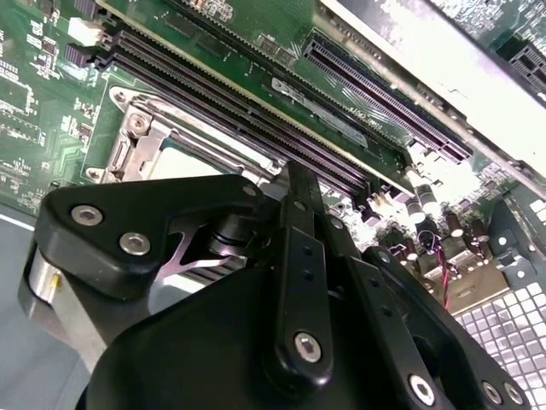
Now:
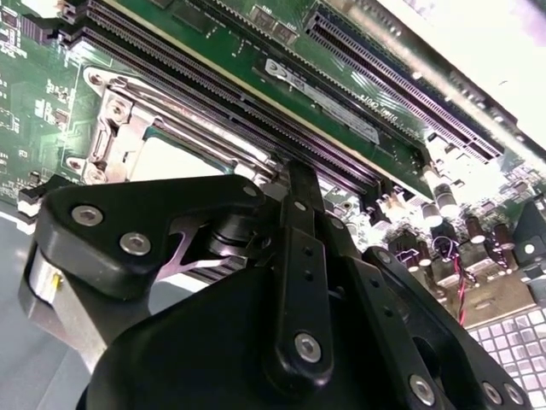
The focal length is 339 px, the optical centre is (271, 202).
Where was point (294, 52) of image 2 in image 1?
[294, 72]
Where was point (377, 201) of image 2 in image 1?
[367, 199]
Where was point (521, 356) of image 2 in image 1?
[499, 335]
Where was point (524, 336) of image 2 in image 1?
[501, 317]
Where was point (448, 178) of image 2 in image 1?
[428, 178]
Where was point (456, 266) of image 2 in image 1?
[439, 258]
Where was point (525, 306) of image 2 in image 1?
[500, 290]
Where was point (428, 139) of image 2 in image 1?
[409, 145]
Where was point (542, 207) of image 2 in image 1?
[509, 203]
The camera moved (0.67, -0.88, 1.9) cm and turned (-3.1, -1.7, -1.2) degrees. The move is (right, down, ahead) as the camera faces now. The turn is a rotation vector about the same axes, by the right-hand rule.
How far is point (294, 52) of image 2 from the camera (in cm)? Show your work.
In image 1: (294, 72)
Lens distortion: small
Without the rotation = (294, 72) rotated by (3.1, 1.7, 1.2) degrees = (308, 51)
Shift in x = 308 - 294 = 14 px
Pixels from centre = 308 - 271 = 37 px
Depth = (focal length * move right - pixels from centre * move ahead) / shift = (339 * 0.67 - 37 * 1.9) / 14 = (227.13 - 70.3) / 14 = 156.83 / 14 = 11.2 cm
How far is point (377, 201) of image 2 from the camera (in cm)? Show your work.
In image 1: (367, 199)
Lens distortion: small
Without the rotation = (367, 199) rotated by (3.1, 1.7, 1.2) degrees = (378, 183)
Shift in y = 183 - 201 = -18 px
Pixels from centre = 183 - 202 = -19 px
Depth = (focal length * move down - pixels from centre * move ahead) / shift = (339 * (-0.88) - (-19) * 1.9) / (-18) = (-298.32 - (-36.1)) / (-18) = -262.22 / (-18) = 14.6 cm
